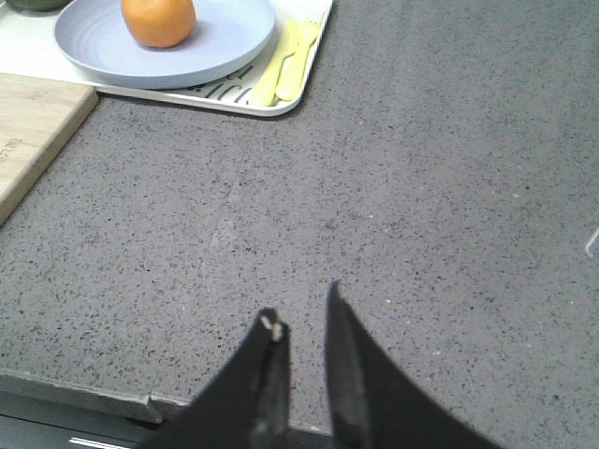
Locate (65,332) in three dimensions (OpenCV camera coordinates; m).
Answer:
(-0.145, 0.075, 0.292)

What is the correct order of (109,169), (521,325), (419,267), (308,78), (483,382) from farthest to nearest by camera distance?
(308,78) → (109,169) → (419,267) → (521,325) → (483,382)

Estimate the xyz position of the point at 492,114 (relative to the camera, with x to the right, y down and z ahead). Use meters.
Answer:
(0.184, -0.093, 0.436)

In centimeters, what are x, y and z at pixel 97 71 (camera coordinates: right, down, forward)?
(-18.0, -12.9, 42.2)

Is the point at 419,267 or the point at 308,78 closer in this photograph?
the point at 419,267

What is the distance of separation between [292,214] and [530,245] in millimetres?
175

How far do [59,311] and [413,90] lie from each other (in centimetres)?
36.3

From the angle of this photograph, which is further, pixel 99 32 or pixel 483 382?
pixel 99 32

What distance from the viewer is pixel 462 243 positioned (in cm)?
33.8

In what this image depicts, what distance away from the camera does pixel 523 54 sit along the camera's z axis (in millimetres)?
502

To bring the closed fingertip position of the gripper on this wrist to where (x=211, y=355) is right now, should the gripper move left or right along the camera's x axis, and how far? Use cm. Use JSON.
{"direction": "left", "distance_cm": 5.5}

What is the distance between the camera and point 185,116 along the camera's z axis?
0.428 metres

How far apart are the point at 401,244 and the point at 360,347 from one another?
0.256 m

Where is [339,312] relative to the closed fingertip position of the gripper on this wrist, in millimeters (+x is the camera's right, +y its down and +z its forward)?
(7, -9, -10)

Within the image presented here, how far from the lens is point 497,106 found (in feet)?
1.454

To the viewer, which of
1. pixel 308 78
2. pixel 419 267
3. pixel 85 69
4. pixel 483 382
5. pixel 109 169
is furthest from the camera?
pixel 308 78

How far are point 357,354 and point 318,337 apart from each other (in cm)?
20.9

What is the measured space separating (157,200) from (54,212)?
0.250 ft

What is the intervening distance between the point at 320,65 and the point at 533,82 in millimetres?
216

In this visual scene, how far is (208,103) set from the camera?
16.62 inches

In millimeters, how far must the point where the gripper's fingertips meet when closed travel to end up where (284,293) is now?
194

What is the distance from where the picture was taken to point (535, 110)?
0.439 metres

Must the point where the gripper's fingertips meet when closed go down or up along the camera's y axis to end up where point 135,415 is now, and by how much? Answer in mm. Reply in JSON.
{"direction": "down", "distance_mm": 87}

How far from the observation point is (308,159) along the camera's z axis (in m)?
0.393

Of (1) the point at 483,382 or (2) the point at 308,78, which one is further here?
(2) the point at 308,78

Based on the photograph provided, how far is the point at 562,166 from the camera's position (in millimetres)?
391

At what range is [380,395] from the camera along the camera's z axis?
2.91 inches
